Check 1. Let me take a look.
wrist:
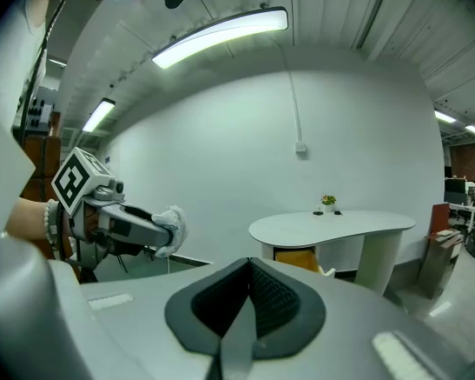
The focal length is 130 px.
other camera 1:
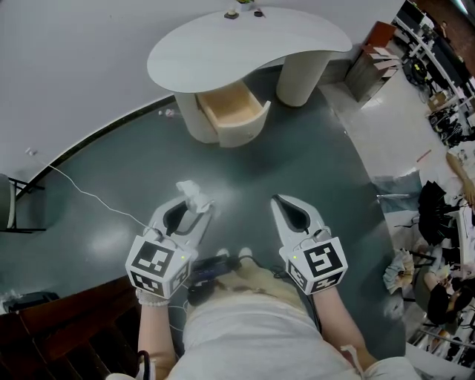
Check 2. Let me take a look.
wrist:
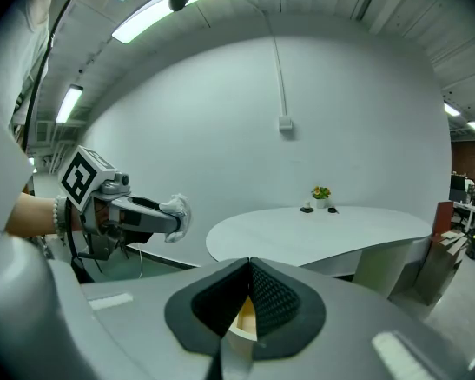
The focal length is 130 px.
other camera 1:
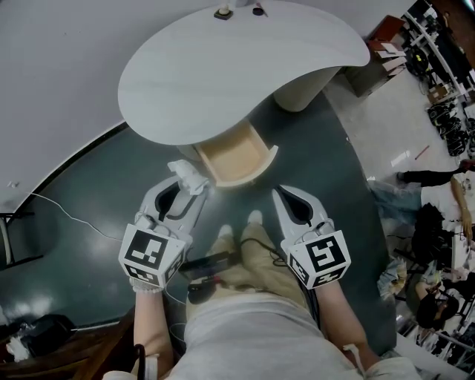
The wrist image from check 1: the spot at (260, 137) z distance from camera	117.4 cm
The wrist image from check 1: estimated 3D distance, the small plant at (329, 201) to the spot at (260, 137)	83.3 cm
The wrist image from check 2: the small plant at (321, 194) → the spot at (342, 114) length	58.9 cm
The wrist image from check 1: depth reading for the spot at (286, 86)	104.0 cm
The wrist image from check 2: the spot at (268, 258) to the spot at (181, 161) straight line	102.1 cm
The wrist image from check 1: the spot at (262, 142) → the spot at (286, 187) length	47.2 cm
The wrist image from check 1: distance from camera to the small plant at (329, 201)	93.1 cm
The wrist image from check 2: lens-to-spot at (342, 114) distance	66.7 cm
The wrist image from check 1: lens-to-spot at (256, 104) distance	115.9 cm
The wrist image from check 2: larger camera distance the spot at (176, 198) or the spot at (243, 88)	the spot at (243, 88)
